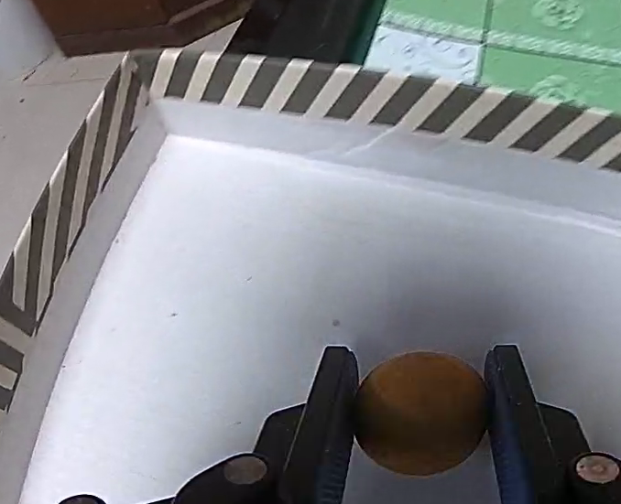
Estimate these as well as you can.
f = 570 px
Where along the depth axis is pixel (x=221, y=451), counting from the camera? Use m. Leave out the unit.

0.132

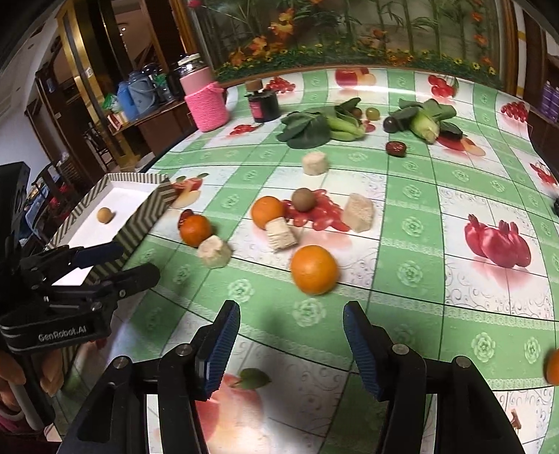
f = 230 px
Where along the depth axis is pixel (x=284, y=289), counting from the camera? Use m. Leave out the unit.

0.167

